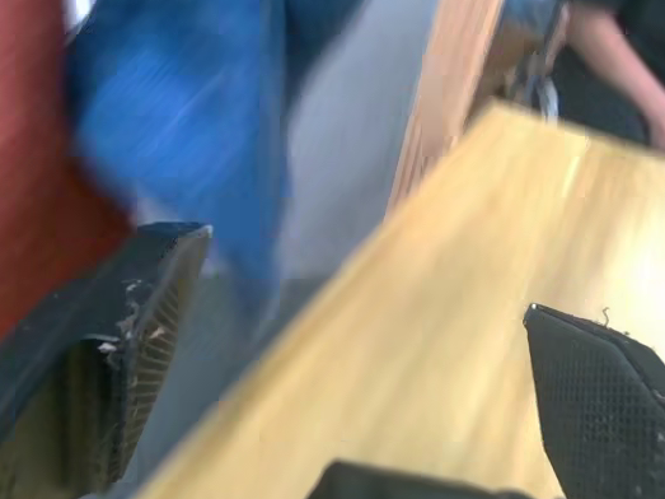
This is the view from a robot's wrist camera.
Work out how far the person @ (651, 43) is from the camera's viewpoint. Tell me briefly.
The depth of the person @ (651, 43) is 869 mm.
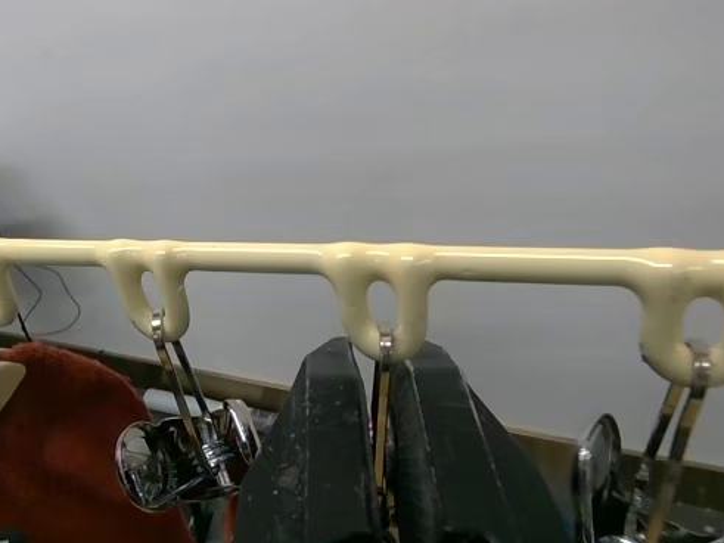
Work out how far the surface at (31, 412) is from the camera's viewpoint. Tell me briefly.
The depth of the surface at (31, 412) is 195 mm.
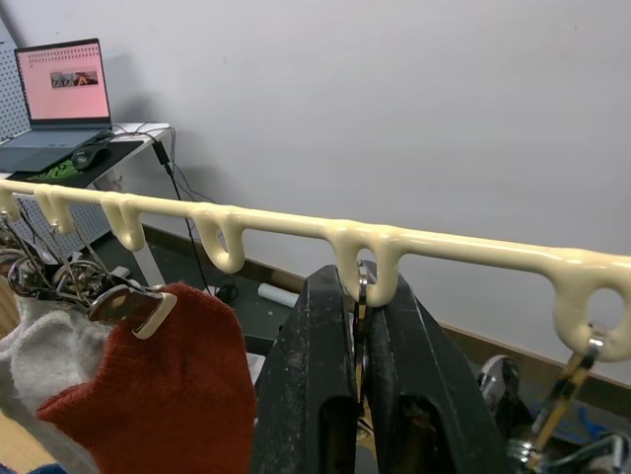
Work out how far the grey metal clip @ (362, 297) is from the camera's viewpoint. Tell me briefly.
The depth of the grey metal clip @ (362, 297) is 78 mm.
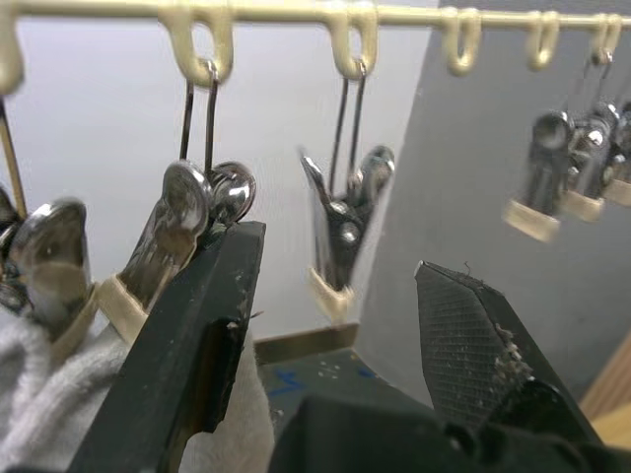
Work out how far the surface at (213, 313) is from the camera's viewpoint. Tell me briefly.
The depth of the surface at (213, 313) is 66 mm.
